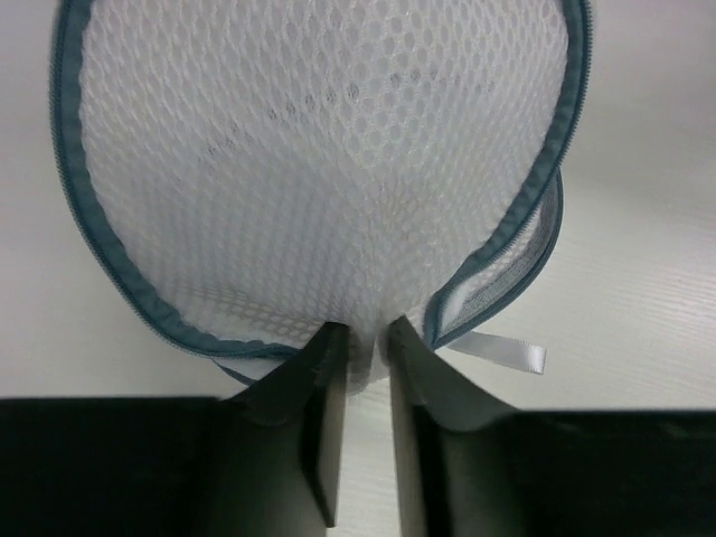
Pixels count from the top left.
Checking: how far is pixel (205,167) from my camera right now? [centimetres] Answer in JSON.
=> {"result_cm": 12.1}
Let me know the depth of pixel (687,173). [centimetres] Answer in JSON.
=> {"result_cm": 30.2}
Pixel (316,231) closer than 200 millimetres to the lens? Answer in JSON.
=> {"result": true}
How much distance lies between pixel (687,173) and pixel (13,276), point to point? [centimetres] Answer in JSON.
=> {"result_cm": 42.8}
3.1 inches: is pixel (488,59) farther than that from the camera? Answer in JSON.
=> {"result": true}
